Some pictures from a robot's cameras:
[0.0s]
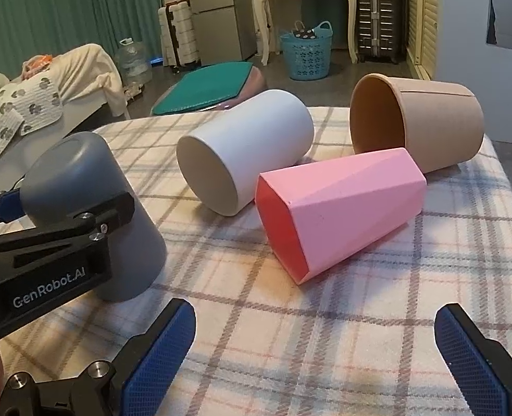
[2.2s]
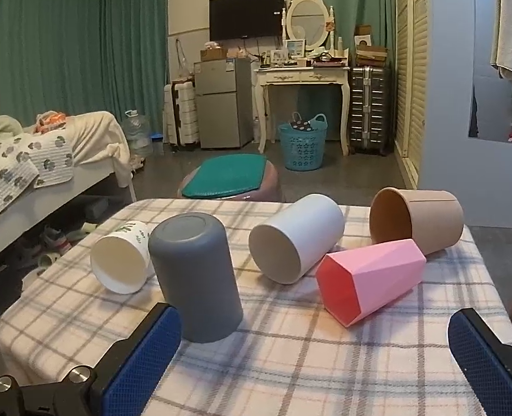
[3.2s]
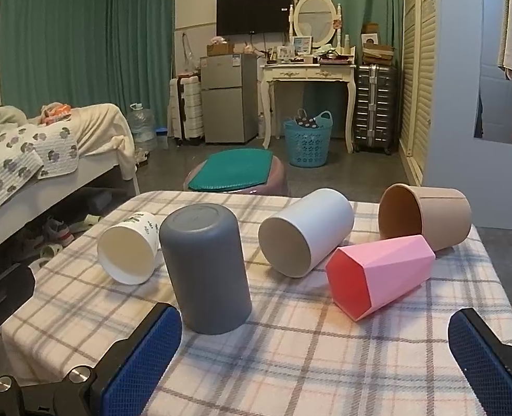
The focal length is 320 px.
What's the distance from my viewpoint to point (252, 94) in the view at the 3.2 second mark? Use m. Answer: 2.818 meters
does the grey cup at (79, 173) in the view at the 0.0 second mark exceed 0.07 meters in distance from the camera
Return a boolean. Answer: true
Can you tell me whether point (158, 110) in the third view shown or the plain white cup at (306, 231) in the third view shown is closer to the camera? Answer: the plain white cup at (306, 231) in the third view shown
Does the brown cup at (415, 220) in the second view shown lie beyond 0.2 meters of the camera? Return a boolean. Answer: true
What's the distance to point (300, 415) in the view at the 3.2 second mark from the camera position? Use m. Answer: 0.190 meters
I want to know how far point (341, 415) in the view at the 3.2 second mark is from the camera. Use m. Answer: 0.184 meters
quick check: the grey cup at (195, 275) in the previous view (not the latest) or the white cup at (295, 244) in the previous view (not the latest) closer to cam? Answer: the grey cup
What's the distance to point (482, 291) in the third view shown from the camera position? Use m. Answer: 0.267 meters
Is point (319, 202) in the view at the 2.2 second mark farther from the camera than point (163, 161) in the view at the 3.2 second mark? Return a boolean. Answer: false
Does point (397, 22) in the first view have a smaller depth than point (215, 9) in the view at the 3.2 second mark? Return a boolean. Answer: true
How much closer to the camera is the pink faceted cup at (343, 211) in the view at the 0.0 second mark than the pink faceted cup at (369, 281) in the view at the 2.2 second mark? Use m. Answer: 0.086 meters
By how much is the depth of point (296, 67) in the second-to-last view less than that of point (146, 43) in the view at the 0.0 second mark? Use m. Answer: 0.741 meters
